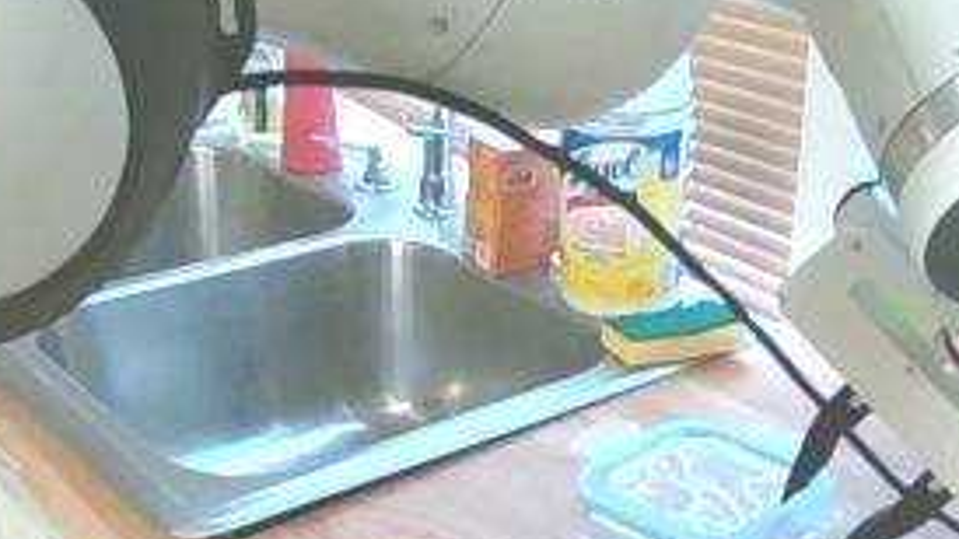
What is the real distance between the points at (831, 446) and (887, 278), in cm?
10.9
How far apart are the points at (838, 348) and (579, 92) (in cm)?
35.3
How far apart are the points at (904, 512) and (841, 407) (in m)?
0.064
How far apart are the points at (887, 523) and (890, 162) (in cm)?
25.4
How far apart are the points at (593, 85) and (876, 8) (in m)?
0.214
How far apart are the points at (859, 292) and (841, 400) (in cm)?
6.5
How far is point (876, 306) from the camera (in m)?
0.668
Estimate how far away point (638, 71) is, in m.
0.365
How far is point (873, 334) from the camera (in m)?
0.673
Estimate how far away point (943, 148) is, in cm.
49.5
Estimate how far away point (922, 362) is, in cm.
66.2
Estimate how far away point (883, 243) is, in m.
0.648
